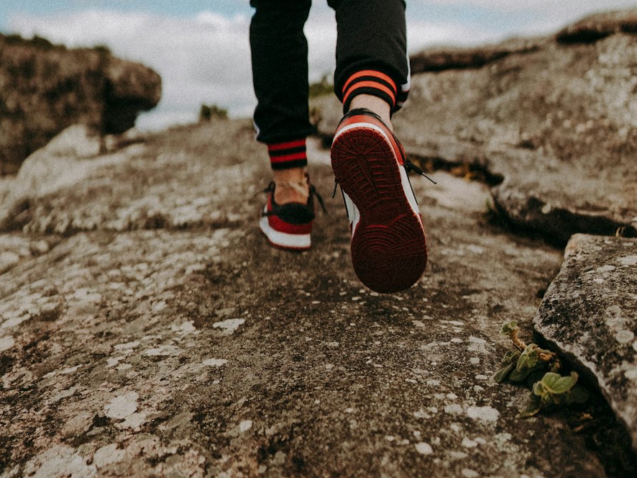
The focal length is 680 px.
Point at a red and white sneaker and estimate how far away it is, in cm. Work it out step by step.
Location: (379, 204)
Opposite edges: (357, 109), (397, 290)
Size in pixels = √((397 - 357)² + (290 - 109)²) = 185 px
Real size ≈ 28.5 cm
Depth = focal length × real size / size in pixels = 680 × 28.5 / 185 = 104.8 cm
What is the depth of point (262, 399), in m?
0.918
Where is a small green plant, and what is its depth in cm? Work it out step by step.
Location: (538, 375)
Opposite edges: (502, 332), (569, 405)
Size in pixels = √((569 - 502)² + (405 - 332)²) = 99 px
Real size ≈ 13.7 cm
Depth = focal length × real size / size in pixels = 680 × 13.7 / 99 = 94.1 cm
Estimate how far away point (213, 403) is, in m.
0.918
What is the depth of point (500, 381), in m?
0.944
